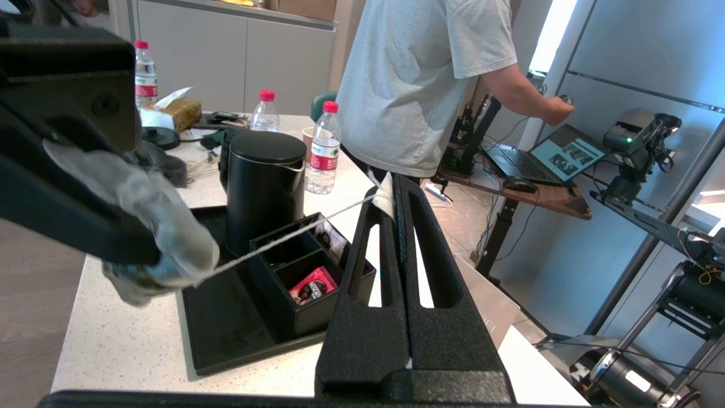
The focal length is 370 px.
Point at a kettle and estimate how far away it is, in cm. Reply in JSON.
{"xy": [263, 186], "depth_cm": 55.1}
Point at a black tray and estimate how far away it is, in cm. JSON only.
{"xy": [226, 328], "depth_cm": 48.3}
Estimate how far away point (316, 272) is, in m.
0.533
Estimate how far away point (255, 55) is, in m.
2.096
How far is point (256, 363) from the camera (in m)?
0.452
